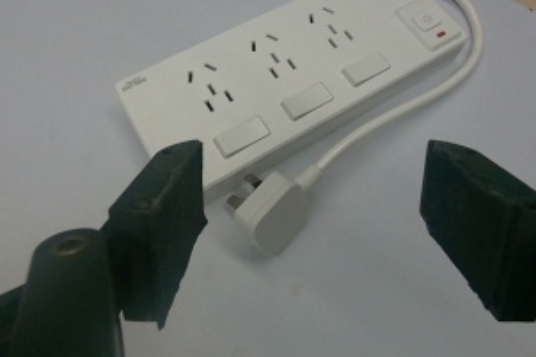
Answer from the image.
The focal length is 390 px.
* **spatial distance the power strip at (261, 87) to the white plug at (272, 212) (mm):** 78
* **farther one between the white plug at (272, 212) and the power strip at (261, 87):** power strip
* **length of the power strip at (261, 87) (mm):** 205
